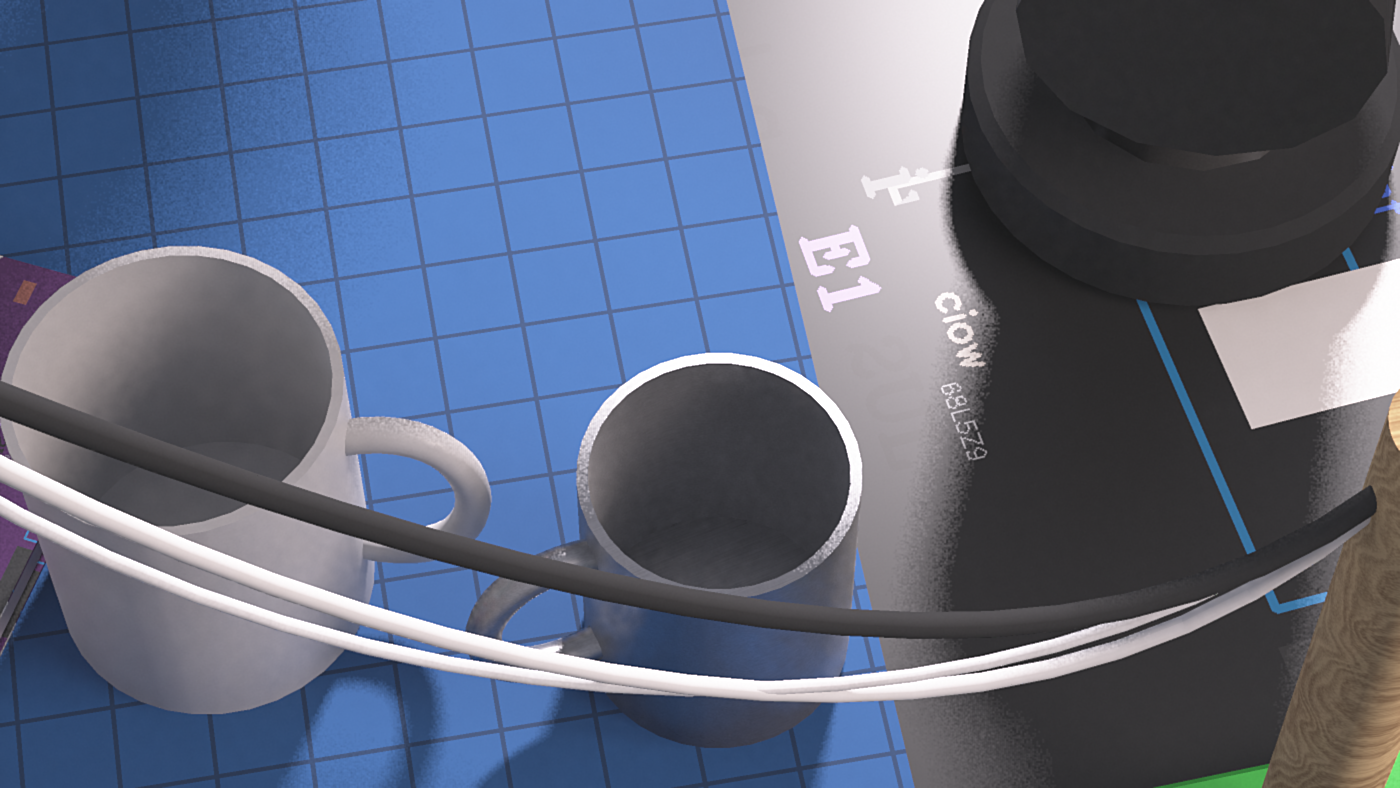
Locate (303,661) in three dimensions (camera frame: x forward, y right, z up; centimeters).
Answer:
(92.8, -11.1, -7.5)

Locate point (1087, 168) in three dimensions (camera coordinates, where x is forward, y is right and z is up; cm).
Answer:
(99.3, 11.6, 6.7)

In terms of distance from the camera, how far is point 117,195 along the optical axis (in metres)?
1.029

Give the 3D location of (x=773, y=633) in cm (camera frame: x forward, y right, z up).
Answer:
(87.7, 1.9, -6.3)

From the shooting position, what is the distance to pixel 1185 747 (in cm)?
93.0

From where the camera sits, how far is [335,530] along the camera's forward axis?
62.7 cm

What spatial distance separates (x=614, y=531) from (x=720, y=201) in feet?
0.446

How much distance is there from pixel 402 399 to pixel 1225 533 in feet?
0.805

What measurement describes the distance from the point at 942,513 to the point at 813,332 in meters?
0.073

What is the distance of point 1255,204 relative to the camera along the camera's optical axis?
38.82 inches

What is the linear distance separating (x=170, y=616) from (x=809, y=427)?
0.586 feet

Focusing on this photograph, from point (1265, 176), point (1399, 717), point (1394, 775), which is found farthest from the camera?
point (1265, 176)

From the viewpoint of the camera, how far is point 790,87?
1052 millimetres

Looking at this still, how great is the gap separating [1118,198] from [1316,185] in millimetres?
59

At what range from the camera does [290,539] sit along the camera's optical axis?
0.875m

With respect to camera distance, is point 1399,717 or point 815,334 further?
point 815,334

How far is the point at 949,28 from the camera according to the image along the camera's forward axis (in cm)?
106.5

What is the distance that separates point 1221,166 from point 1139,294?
0.149 ft

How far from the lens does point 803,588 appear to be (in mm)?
865

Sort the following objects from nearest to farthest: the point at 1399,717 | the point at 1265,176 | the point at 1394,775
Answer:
the point at 1399,717 < the point at 1394,775 < the point at 1265,176

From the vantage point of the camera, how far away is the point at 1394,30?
106.5 cm

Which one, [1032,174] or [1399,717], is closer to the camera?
[1399,717]
